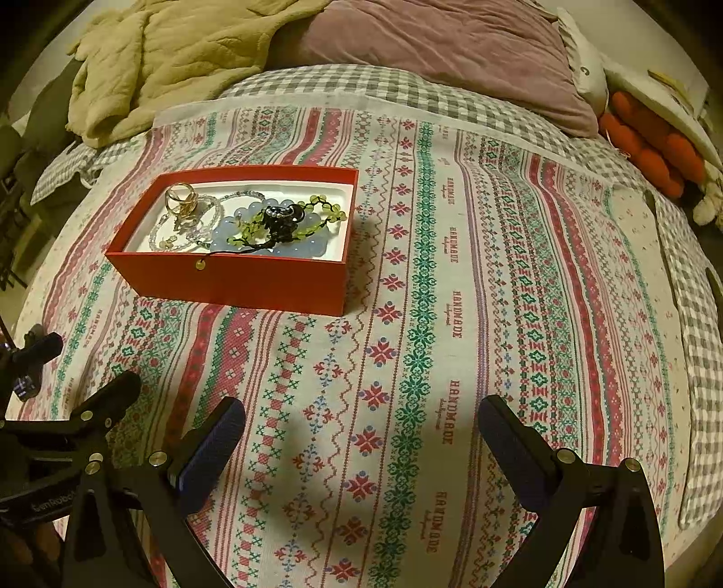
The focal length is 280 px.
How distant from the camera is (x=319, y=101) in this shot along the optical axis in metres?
0.292

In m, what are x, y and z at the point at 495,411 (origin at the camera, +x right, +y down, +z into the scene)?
(0.049, 0.035, 0.091)

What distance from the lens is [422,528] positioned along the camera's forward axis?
127 mm

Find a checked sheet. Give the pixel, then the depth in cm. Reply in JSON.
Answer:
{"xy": [362, 86], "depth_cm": 31.3}

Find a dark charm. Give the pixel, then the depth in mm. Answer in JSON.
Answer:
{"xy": [280, 217], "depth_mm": 153}

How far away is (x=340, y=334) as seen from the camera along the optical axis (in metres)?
0.180

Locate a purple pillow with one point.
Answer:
(452,50)

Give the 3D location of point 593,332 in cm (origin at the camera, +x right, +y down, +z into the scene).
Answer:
(21.2, 1.5, 19.2)

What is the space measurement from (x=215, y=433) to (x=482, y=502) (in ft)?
0.510

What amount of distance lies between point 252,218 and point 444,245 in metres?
0.155

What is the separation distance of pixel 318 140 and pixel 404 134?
11.1 cm

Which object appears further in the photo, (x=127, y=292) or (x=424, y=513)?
(x=127, y=292)

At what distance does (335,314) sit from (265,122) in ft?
1.016

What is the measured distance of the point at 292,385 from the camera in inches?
6.34

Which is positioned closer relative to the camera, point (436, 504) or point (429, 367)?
point (436, 504)

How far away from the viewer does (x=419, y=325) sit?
184 millimetres

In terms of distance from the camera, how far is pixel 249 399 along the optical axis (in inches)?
6.09

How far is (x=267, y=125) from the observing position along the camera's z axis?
30.0 centimetres

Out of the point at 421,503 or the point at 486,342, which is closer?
the point at 421,503

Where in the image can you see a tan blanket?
[181, 50]

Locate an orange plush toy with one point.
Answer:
[651,145]

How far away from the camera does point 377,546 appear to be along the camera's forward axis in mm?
122
